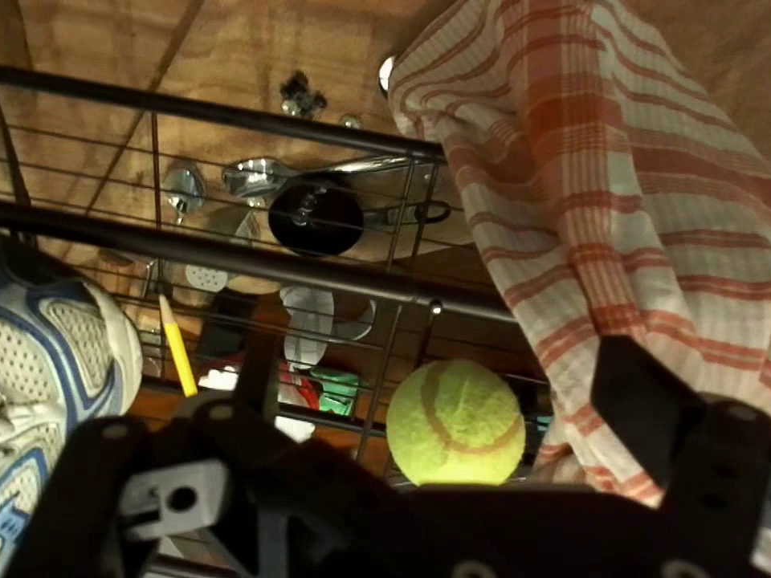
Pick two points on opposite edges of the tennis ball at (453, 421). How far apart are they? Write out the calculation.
True size ≈ 6.1 cm
Opposite edges: (385, 422), (524, 421)
Size in pixels = sqrt((524 - 385)^2 + (422 - 421)^2) = 139 px
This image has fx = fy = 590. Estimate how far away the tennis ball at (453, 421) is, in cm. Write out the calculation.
Depth = focal length * true size / size in pixels = 590 * 6.1 / 139 = 25.9 cm
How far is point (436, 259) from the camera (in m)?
0.610
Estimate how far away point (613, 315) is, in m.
0.236
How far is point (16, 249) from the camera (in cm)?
26.8
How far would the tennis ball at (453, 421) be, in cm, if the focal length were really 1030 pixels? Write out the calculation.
Depth = focal length * true size / size in pixels = 1030 * 6.1 / 139 = 45.2 cm
